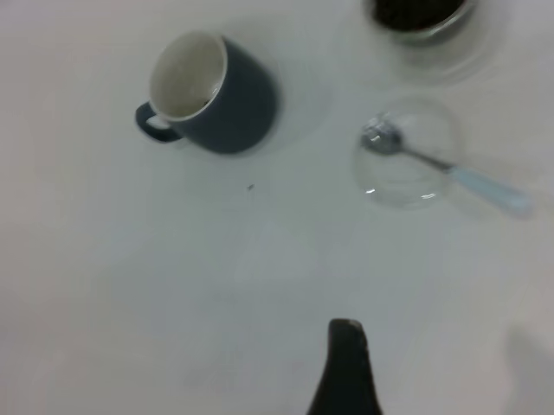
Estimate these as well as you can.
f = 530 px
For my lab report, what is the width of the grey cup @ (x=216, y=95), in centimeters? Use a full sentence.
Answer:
A grasp on the grey cup @ (x=216, y=95) requires a jaw opening of about 11 cm.
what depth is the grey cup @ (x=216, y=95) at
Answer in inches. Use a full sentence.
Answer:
Measured from the camera, the grey cup @ (x=216, y=95) is 16 in away.
